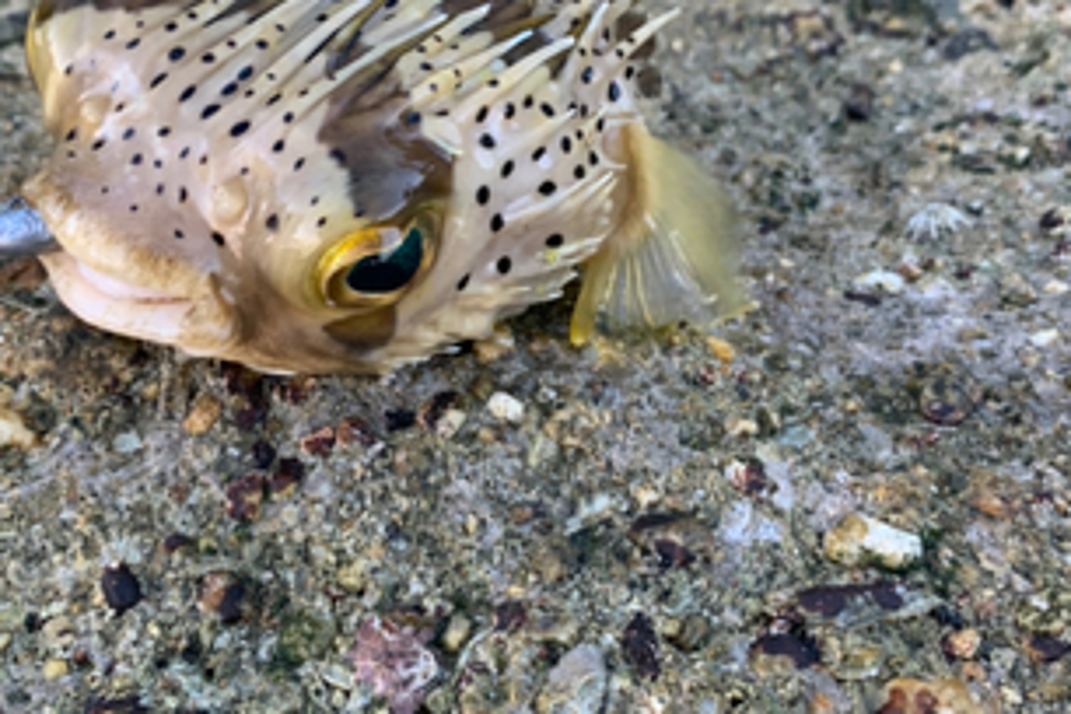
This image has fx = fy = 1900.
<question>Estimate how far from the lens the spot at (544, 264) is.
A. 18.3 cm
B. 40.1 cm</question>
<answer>B</answer>
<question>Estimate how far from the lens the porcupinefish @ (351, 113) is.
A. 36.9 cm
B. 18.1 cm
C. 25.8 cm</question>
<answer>A</answer>
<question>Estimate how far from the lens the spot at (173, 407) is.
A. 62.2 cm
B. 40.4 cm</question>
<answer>B</answer>
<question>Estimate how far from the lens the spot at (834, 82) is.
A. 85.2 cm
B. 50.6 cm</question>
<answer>B</answer>
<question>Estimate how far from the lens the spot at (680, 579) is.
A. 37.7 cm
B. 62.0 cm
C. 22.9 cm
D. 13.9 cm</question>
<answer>A</answer>
